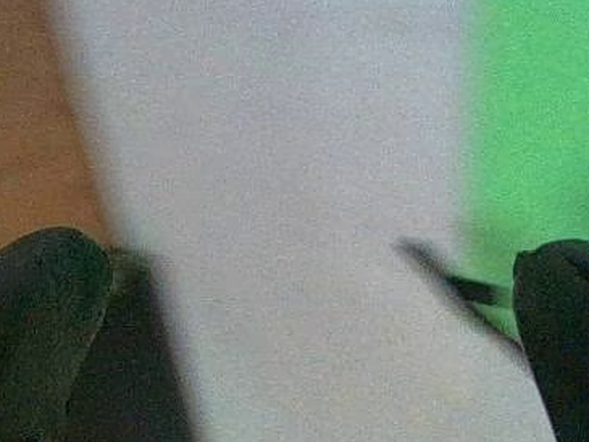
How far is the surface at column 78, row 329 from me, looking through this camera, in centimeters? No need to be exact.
9cm.
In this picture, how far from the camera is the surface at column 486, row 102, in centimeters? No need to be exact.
The depth is 38cm.
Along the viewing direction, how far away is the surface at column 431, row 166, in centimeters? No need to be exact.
41cm or so.
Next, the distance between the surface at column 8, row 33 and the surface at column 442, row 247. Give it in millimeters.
Close to 361mm.
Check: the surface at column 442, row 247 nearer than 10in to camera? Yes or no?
no
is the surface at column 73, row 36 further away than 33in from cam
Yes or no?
no
